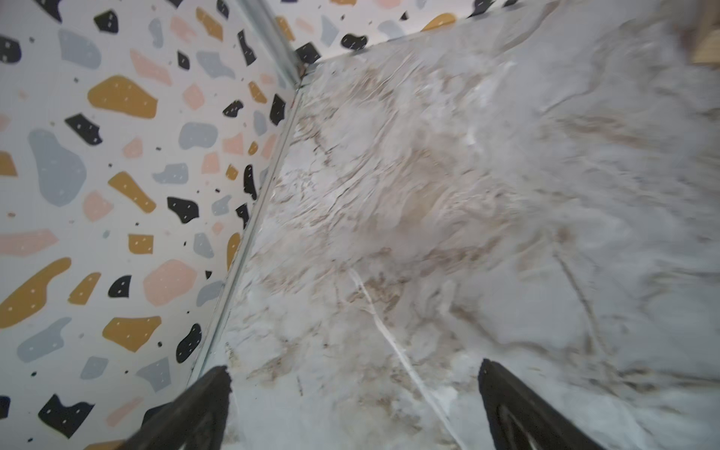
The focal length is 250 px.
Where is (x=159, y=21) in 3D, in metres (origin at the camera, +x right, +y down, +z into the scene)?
(-0.250, -0.255, 0.323)

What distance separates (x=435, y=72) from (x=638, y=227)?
10.38 inches

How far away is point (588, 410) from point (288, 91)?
547mm

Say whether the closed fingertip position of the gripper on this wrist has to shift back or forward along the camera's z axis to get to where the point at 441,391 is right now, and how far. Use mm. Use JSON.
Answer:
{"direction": "forward", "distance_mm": 100}

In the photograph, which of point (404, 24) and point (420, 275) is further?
point (404, 24)

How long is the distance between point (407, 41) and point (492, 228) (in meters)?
0.314

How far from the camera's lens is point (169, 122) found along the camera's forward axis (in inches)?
13.27

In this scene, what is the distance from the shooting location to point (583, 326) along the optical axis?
0.180m

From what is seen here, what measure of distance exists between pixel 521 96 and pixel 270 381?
380mm

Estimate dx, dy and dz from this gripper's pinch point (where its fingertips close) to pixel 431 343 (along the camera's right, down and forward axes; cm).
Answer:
(6.4, 3.5, 11.6)

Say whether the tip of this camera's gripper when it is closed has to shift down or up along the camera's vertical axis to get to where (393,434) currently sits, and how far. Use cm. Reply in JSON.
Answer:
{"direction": "down", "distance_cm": 9.5}

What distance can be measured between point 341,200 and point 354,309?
12.3 cm

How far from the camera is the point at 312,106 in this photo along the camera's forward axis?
1.338ft

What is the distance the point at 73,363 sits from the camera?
0.262 m

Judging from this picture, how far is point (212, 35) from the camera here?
0.382m

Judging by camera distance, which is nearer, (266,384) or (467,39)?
(266,384)

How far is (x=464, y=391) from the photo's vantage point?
190mm

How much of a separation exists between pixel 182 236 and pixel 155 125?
13.8 centimetres

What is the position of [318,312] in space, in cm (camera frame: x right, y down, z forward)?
(-3.8, 7.6, 26.0)

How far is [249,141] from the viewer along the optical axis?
17.66 inches

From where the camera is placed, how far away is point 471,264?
0.734 feet

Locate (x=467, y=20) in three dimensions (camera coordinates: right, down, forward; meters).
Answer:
(0.157, -0.281, 0.355)

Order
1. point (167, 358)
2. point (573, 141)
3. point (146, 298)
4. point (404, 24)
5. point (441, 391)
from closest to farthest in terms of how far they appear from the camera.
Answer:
point (441, 391) < point (573, 141) < point (146, 298) < point (167, 358) < point (404, 24)

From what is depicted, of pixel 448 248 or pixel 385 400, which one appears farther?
pixel 448 248

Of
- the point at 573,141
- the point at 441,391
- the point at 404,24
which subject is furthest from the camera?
the point at 404,24

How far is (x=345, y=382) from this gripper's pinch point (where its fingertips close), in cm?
14.9

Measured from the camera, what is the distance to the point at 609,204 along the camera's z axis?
202 mm
